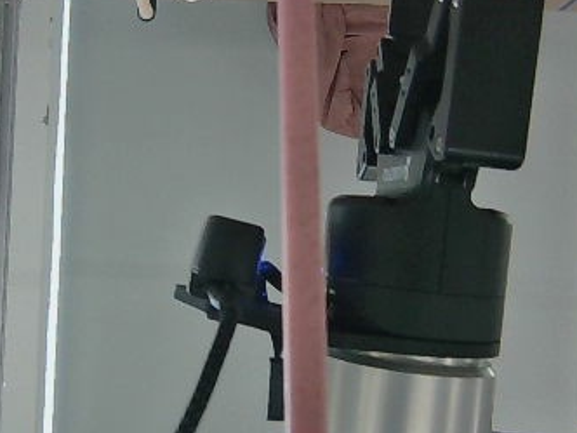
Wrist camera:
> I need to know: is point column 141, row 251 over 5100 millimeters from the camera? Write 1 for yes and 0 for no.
0
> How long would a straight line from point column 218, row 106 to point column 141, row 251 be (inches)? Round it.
21 inches
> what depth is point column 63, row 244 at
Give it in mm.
2583 millimeters
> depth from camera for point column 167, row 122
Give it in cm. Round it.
260 centimeters
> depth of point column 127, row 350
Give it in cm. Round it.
257 centimeters
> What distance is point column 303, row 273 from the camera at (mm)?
149 millimeters
